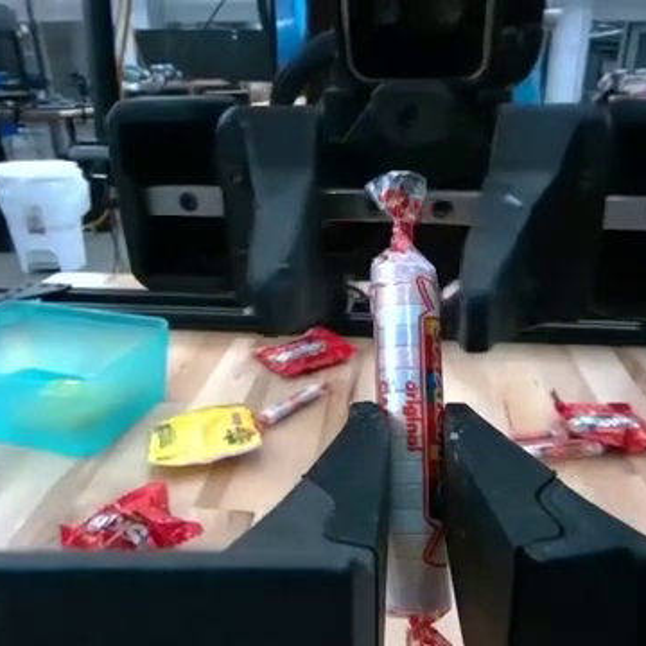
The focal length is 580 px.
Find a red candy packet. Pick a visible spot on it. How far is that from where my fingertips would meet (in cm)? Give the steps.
Where the fingertips would meet: at (409, 430), depth ≈ 11.0 cm
Red candy packet: at (320, 349), depth ≈ 58.2 cm
Forward = object depth - fingertip depth = 58.2 - 11.0 = 47.2 cm
Right of the fingertips ≈ -4.5 cm
Down from the fingertips ≈ 0.2 cm
Distance = √(forward² + right² + down²) = √(47.2² + (-4.5)² + 0.2²) = 47.4 cm
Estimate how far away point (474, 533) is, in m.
0.078
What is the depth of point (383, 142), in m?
0.175
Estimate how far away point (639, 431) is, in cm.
43.5
